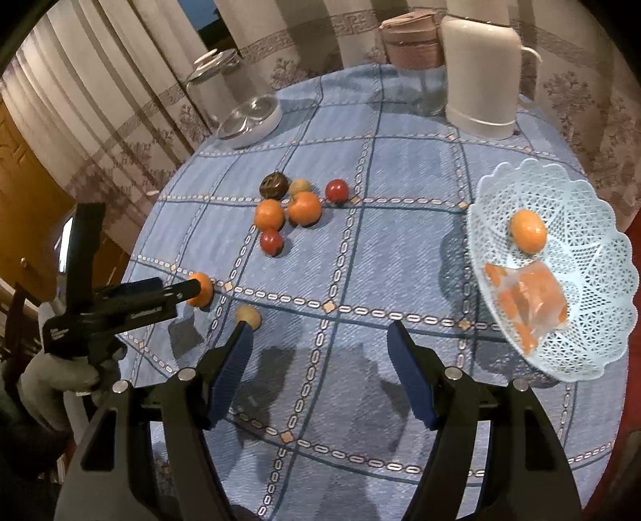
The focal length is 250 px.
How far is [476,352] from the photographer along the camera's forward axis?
0.166m

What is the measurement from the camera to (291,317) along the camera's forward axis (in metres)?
0.239

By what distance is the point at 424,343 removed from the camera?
0.187 metres

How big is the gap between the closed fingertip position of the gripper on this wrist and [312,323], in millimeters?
102

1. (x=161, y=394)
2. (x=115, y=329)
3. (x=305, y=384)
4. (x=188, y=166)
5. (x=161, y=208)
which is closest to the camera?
(x=161, y=394)

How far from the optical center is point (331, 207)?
0.290 m

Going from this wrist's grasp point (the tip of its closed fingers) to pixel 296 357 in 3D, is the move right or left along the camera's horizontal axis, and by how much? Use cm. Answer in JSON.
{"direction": "left", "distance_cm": 2.1}

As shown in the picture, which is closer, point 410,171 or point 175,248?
point 410,171

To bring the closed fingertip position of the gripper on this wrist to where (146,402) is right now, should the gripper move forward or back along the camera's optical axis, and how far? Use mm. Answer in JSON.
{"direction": "back", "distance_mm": 68}

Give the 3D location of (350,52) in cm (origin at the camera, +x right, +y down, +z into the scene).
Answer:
(6.4, -41.7, 35.5)

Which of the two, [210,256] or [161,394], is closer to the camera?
[161,394]

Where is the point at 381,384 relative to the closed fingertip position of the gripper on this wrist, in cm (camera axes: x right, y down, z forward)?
(5.2, 6.5, 5.2)

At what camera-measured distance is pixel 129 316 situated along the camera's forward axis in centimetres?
14.3

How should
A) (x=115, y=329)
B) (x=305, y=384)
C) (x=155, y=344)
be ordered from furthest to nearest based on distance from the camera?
(x=155, y=344) → (x=305, y=384) → (x=115, y=329)

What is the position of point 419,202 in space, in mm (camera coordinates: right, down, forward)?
(113, -66, 252)

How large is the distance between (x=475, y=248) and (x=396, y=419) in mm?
149

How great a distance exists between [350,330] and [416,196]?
0.539 ft

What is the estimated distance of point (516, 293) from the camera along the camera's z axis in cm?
13.4

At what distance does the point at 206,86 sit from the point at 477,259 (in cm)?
48.4

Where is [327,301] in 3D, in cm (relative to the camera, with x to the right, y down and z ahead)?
(0.9, 3.8, 23.5)

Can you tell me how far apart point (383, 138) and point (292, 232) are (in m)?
0.194

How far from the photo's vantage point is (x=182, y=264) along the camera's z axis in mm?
328

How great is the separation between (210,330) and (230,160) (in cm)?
32.5

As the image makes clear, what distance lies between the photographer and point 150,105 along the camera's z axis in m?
0.523

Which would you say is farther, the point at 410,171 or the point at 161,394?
the point at 410,171

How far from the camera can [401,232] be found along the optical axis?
243 mm

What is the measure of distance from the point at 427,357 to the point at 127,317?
0.195 meters
